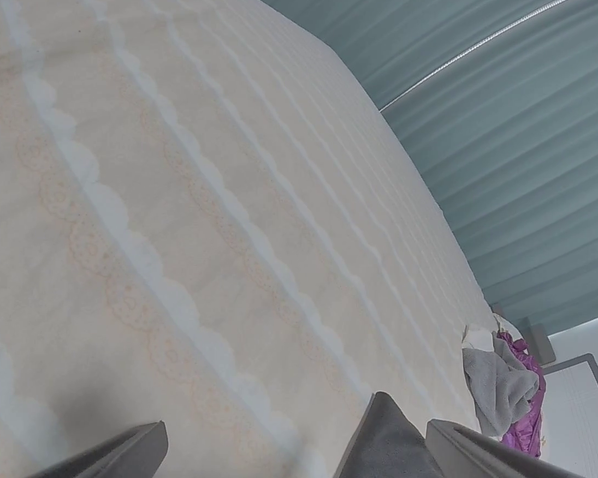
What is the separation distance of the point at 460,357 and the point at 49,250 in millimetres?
546

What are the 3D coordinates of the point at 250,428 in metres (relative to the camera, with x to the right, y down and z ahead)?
(-0.024, 0.090, 0.116)

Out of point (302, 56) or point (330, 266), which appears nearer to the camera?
point (330, 266)

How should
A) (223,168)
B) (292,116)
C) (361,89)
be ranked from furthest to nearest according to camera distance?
(361,89), (292,116), (223,168)

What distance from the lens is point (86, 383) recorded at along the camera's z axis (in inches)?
3.10

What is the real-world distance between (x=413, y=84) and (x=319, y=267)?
5.020 feet

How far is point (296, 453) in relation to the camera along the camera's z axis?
12.3 centimetres

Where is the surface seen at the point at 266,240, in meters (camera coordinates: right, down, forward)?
(-0.022, 0.001, 0.194)

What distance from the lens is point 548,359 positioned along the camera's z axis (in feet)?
3.84

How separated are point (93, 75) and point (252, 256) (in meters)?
0.16

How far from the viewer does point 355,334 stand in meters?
0.21

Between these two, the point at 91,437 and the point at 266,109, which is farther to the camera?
the point at 266,109

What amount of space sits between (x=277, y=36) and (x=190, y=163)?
0.53 m

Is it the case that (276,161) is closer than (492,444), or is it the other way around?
(492,444)

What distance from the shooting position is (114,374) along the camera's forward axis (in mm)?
88

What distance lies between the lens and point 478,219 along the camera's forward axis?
142.6 centimetres

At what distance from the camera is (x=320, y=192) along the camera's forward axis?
292 mm

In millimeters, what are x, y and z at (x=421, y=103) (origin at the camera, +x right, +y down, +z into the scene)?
(630, -725, 1382)

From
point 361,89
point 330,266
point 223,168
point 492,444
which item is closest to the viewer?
point 492,444

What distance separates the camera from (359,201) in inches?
14.41

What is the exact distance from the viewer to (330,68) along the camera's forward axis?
32.13 inches

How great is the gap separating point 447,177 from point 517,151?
39.7 cm

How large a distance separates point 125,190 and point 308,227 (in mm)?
146
